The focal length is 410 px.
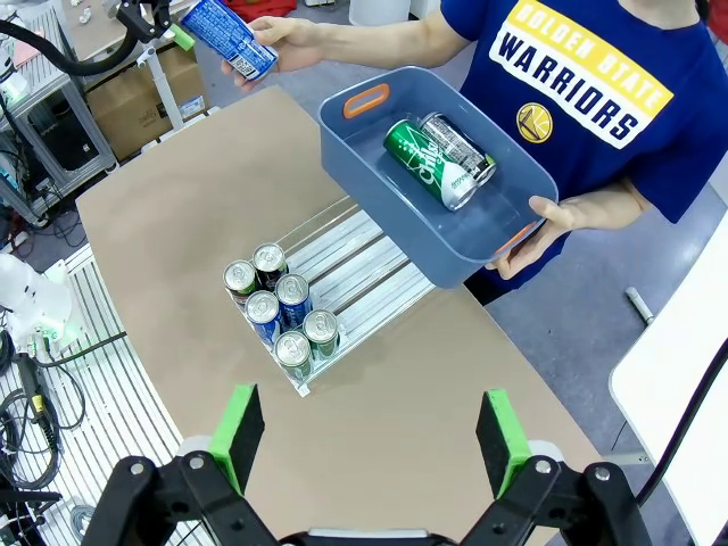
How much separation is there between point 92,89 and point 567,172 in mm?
2163

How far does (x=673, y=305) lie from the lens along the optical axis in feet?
2.683

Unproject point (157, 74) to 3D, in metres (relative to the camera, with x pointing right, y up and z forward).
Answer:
(-0.938, 0.956, 1.534)

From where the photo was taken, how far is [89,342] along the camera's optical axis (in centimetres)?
81.3

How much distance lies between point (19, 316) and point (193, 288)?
1.490 ft

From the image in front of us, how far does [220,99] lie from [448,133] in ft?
6.501

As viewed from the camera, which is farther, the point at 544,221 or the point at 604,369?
the point at 604,369

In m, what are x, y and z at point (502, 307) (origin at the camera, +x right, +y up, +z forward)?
(0.625, -0.107, 1.769)

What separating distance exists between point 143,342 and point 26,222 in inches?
71.33

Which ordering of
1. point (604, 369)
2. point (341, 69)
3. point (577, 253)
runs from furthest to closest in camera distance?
1. point (341, 69)
2. point (577, 253)
3. point (604, 369)

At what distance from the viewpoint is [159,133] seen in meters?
1.887

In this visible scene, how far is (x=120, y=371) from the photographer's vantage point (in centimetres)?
79.5

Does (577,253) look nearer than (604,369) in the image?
No

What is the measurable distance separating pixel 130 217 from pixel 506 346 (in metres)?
0.833

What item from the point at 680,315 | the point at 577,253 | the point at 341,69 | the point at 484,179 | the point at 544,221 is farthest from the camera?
the point at 341,69

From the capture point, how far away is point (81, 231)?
67.31 inches

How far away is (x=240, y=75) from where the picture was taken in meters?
0.466

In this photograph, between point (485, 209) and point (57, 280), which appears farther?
point (57, 280)

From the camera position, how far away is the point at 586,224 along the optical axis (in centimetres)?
49.6

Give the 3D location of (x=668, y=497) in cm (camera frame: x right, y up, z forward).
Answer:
(156.5, -109.6, 146.3)

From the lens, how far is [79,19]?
4.200 feet

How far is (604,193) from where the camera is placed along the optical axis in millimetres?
529

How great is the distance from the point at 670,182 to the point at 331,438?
677 mm
